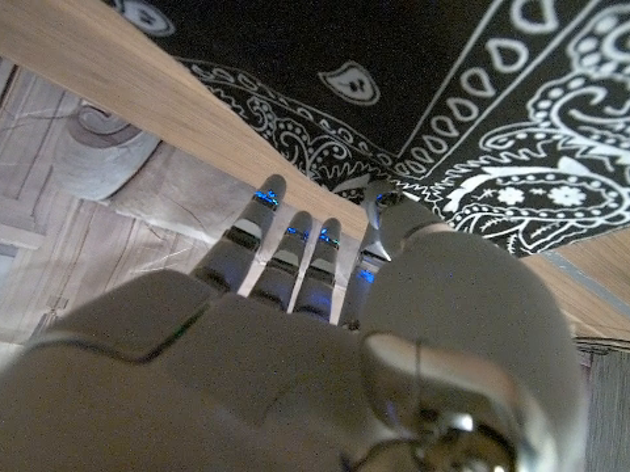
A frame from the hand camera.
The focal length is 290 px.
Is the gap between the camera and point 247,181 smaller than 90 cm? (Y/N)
Y.
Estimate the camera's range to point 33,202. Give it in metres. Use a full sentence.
Point 33,202 has a depth from the camera of 0.370 m.
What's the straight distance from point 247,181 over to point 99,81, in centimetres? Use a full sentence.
Point 247,181 and point 99,81 sit about 17.2 cm from each other.
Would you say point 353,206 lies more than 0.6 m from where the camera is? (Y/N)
N.
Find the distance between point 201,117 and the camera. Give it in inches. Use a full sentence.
The depth of point 201,117 is 11.6 in.
